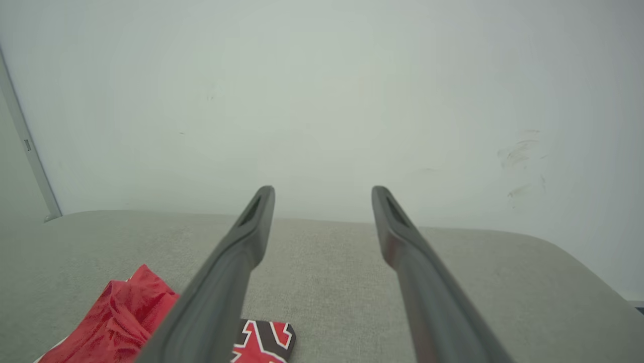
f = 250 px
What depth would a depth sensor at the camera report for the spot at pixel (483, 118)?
roughly 0.533 m

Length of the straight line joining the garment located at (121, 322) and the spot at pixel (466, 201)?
roughly 0.667 m

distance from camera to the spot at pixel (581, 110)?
roughly 0.489 m

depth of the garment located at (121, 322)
roughly 0.213 m

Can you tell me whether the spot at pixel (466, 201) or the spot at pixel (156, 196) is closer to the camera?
the spot at pixel (466, 201)

